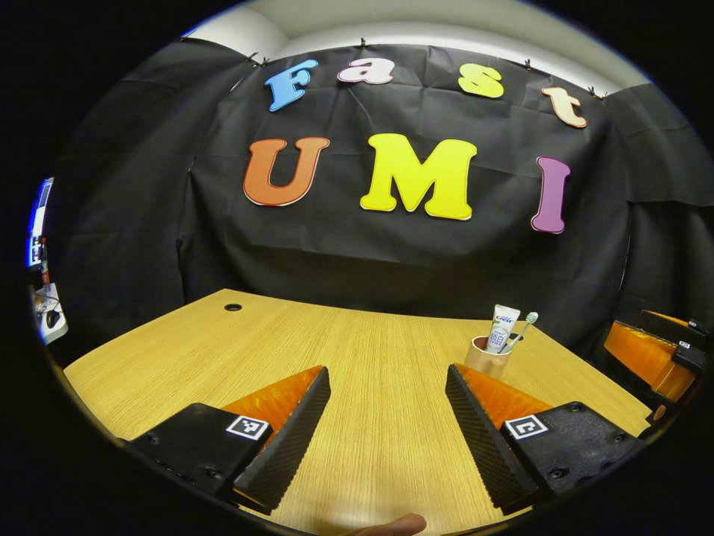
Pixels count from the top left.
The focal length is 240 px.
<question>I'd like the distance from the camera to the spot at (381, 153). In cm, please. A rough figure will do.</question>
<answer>Estimated at 61 cm.</answer>
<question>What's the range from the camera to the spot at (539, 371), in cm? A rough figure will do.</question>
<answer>Its depth is about 36 cm.</answer>
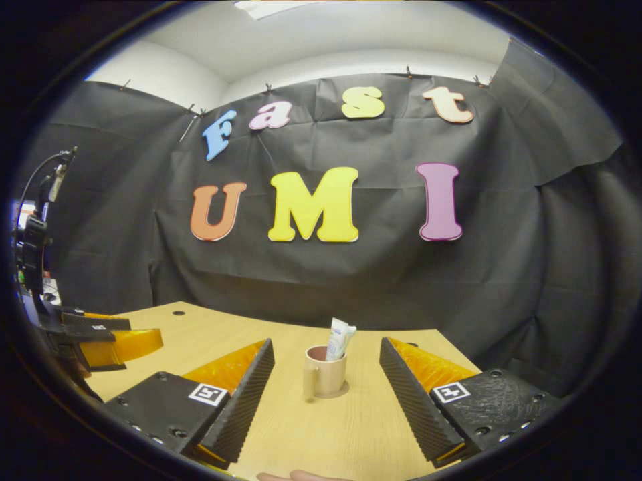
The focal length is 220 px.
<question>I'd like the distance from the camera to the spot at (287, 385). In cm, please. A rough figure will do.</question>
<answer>Estimated at 34 cm.</answer>
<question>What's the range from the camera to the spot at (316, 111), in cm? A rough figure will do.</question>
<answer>Its depth is about 88 cm.</answer>
